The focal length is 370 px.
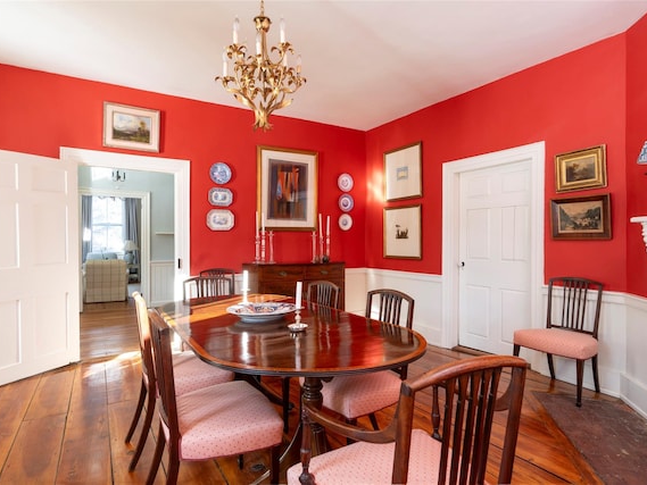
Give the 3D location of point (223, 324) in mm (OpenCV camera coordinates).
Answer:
(-573, 470, 2133)

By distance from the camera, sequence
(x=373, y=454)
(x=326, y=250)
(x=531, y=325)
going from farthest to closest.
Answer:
(x=326, y=250) > (x=531, y=325) > (x=373, y=454)

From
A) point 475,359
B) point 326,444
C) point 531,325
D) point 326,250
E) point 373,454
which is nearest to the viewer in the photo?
point 475,359

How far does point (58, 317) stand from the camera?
3510 millimetres

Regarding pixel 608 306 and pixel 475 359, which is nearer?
pixel 475 359

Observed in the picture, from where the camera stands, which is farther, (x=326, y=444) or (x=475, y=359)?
(x=326, y=444)

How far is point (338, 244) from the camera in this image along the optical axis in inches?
203

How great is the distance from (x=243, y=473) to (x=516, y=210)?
3221 mm

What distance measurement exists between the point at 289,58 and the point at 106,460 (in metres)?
3.22

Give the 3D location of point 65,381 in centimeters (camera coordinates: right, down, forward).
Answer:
(-222, 119, 322)

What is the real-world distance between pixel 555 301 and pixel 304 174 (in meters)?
3.15

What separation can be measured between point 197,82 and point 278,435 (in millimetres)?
3453

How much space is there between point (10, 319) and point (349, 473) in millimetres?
3392

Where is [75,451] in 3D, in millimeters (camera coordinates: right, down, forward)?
(-1417, 1197, 2140)

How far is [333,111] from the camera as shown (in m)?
4.60

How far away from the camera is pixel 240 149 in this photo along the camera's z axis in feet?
14.6

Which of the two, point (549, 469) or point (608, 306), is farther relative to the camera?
point (608, 306)

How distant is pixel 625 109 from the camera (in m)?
2.78

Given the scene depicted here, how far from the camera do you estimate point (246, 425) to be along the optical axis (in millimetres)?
1533

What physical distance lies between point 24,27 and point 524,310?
483 centimetres

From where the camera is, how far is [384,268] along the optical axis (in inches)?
199

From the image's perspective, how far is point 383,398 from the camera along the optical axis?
1.87 metres

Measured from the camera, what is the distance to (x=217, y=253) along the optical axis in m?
4.33
